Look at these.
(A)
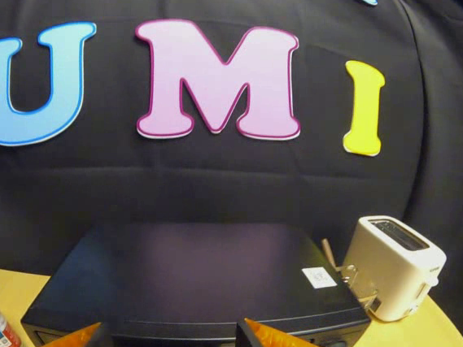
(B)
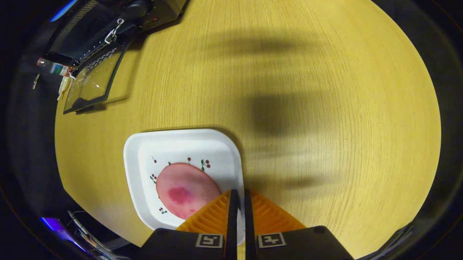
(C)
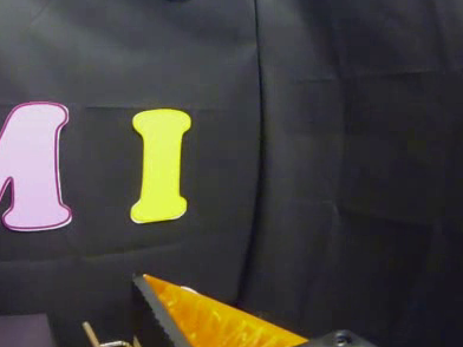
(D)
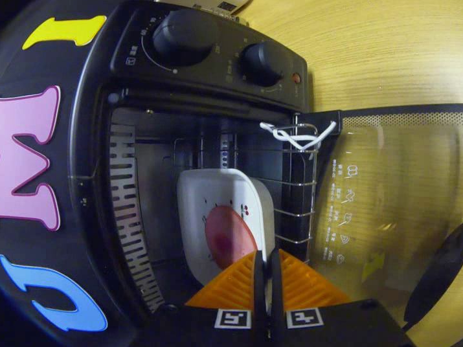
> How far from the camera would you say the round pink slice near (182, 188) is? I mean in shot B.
0.171 metres.
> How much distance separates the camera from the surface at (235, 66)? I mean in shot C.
1.074 metres.
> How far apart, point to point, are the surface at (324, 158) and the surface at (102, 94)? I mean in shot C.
0.614 metres.
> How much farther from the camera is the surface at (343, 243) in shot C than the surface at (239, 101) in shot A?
0.455 metres.
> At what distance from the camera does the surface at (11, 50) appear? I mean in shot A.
0.383 metres.
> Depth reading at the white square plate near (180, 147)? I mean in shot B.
0.177 metres.
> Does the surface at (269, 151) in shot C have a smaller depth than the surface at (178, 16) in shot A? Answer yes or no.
No.
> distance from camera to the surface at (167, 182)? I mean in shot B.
0.177 metres.
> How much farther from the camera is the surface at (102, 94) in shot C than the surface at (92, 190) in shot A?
0.309 metres.
